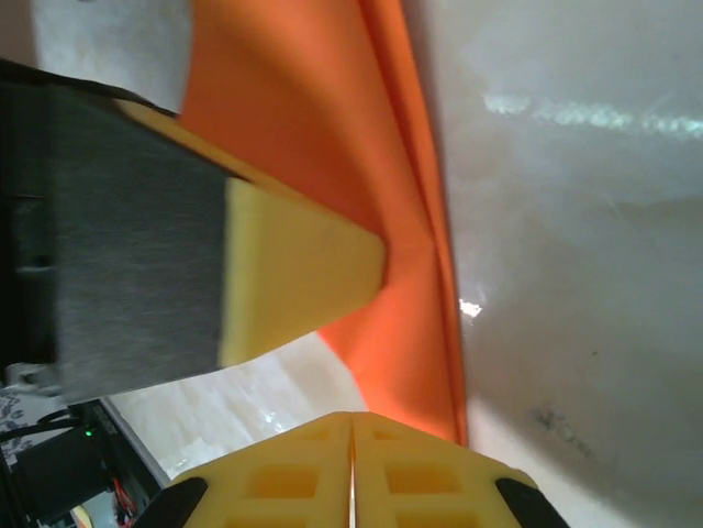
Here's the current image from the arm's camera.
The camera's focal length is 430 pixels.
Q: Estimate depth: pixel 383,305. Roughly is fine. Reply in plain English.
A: In this image, the depth of pixel 383,305 is roughly 10cm.
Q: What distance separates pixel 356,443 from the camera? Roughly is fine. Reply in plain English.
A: Seen from the camera, pixel 356,443 lies at a depth of 7cm.
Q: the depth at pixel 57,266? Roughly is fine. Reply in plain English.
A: From the viewpoint of this photo, pixel 57,266 is 6cm away.
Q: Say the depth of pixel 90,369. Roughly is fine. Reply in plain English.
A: In camera coordinates, pixel 90,369 has a depth of 7cm.
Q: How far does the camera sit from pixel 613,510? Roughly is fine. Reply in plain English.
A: The camera depth at pixel 613,510 is 8cm.
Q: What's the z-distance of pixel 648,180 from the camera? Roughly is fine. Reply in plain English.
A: The camera is separated from pixel 648,180 by 7cm.
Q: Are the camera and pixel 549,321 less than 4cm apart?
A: no
